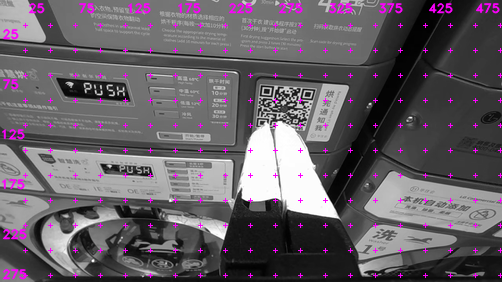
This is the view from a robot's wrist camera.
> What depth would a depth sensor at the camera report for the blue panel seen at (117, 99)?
That's 27.3 centimeters.
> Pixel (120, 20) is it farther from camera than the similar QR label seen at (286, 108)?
no
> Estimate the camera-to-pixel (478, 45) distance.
Estimated at 23.4 centimeters.
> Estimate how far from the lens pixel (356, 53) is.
It's 24.8 centimeters away.
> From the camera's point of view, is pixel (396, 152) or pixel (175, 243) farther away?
That would be pixel (175, 243).
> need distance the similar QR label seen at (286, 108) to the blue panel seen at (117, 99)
About 18.5 centimeters, straight-line.
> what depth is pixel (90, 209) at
About 47.2 centimeters from the camera.
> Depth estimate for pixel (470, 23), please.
The depth is 23.1 centimeters.
